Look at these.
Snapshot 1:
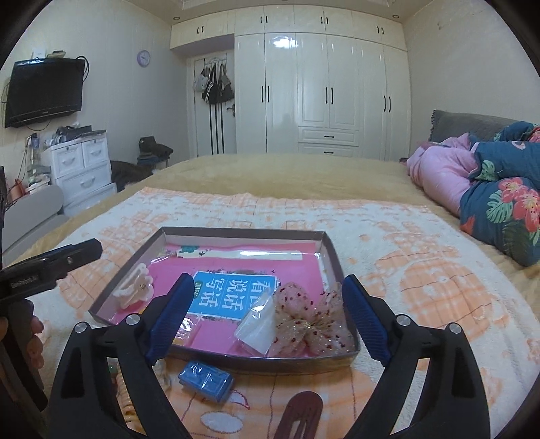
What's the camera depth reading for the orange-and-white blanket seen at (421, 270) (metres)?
Depth: 0.27 metres.
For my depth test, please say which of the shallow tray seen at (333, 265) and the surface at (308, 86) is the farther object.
I think the surface at (308, 86).
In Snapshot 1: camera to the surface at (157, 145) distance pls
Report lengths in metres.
It's roughly 2.06 metres from the lens.
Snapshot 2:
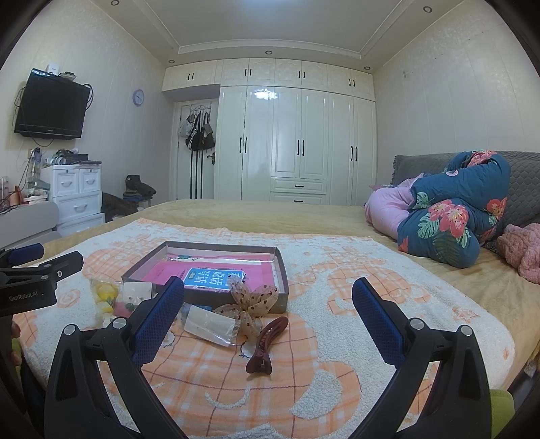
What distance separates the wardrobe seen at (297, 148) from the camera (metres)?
It's 2.73 metres away.
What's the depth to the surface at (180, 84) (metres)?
It's 2.49 metres away.
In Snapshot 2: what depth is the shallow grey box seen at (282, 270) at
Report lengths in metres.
It's roughly 0.41 metres from the lens.
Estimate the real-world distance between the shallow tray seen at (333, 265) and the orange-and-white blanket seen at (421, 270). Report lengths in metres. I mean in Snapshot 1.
Looks like 0.17 metres.
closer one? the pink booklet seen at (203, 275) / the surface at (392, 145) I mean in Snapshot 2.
The pink booklet seen at (203, 275) is closest.
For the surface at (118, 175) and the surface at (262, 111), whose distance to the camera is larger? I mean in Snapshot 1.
That's the surface at (262, 111).
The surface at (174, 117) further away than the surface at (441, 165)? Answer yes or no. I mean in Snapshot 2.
yes
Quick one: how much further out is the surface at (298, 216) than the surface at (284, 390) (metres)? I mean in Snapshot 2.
Close to 1.07 metres.
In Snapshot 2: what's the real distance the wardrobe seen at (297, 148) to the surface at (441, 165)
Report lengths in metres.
They're about 1.90 metres apart.
